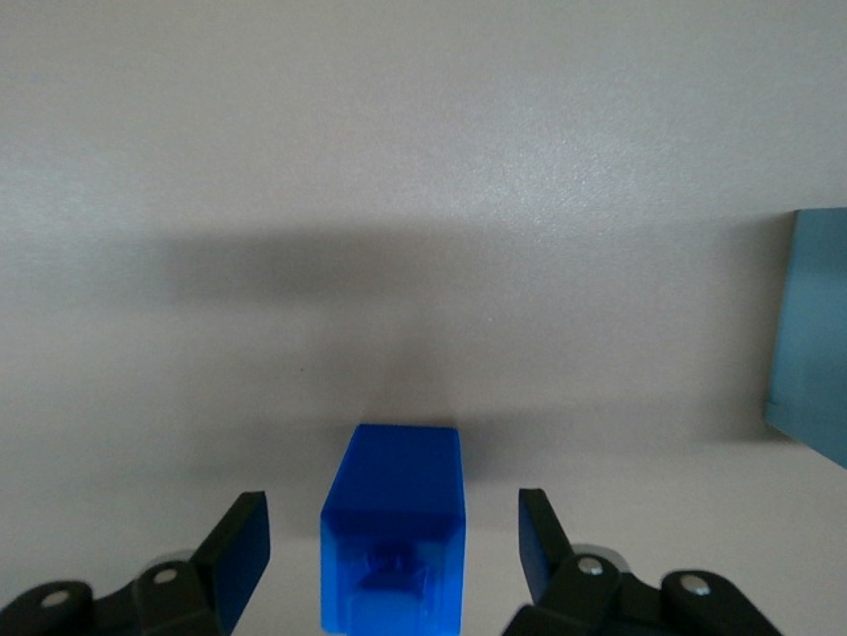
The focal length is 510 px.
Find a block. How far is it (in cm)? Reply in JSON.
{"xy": [396, 535], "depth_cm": 15.3}
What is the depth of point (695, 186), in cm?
20.4
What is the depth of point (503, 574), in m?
0.238
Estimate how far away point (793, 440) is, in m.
0.223
